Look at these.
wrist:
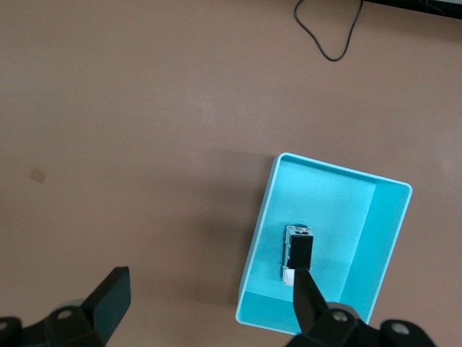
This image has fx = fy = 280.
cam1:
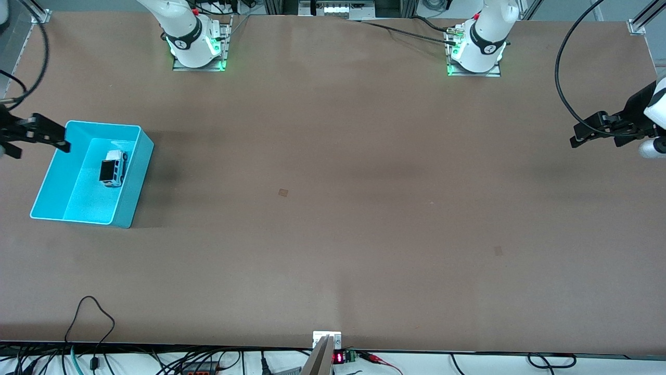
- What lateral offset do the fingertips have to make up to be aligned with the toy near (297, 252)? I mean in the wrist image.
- right 139 millimetres
